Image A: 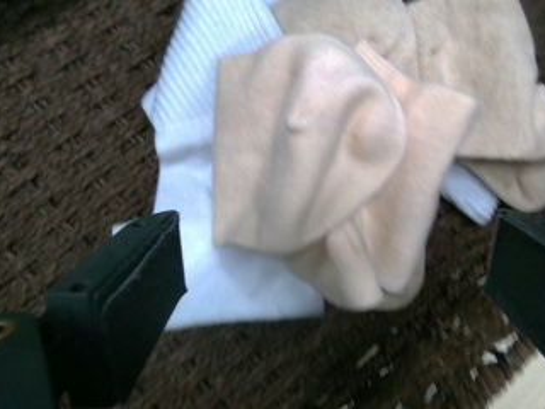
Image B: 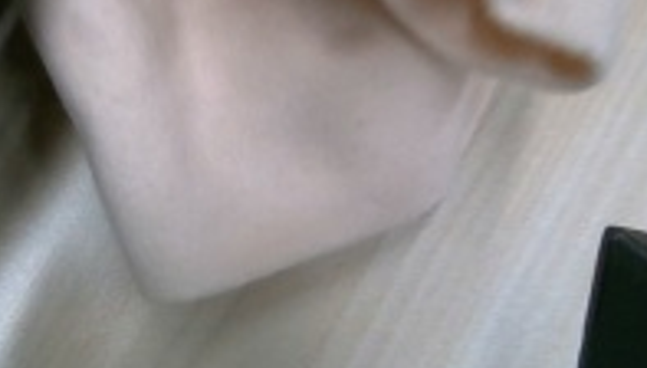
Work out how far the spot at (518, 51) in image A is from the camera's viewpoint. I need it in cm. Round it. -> 16 cm
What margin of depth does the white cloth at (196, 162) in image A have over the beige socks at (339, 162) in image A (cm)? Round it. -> 4 cm
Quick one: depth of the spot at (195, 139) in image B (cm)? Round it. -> 12 cm
